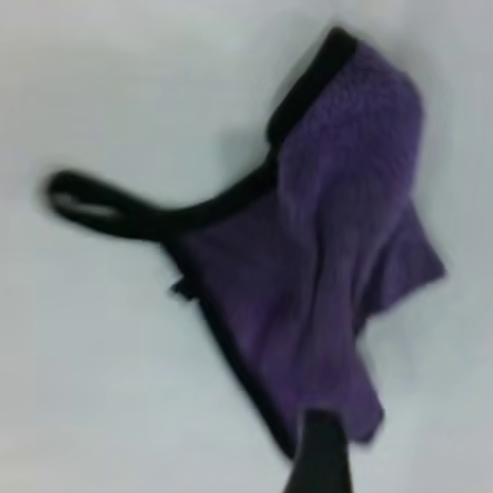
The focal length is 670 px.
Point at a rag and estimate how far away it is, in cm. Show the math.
Position in the image: (336, 243)
Endpoints: (204, 315), (421, 109)
Apparent span = √((421 − 204)² + (315 − 109)²) = 299 px
True span ≈ 11.2 cm
Depth = focal length × true span / apparent span = 670 × 11.2 / 299 = 25.1 cm
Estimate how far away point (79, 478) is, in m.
0.321
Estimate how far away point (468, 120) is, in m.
0.242
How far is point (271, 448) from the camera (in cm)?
31.1
